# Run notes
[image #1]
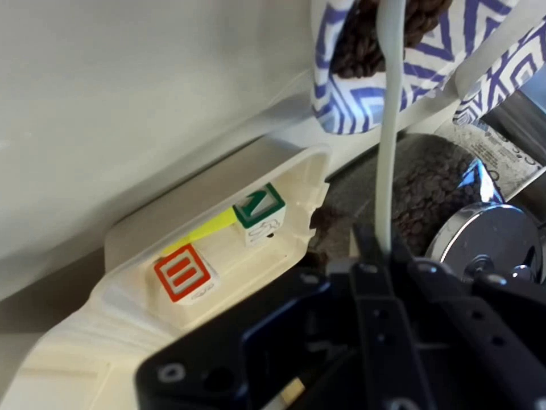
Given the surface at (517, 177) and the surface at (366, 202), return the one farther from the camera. The surface at (517, 177)
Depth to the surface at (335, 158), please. 34.9 cm
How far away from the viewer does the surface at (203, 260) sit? 28.9 cm
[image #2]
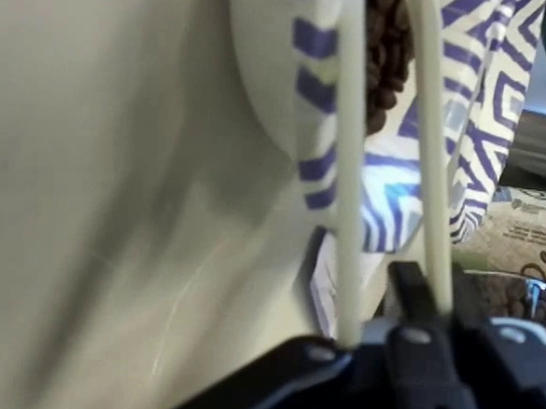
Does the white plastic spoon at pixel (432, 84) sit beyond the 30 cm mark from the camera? No
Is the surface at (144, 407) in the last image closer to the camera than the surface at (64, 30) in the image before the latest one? No
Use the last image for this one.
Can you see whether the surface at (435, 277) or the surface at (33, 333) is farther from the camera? The surface at (435, 277)
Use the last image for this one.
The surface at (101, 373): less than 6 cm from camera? No
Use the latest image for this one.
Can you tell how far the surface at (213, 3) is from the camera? 14.5 cm
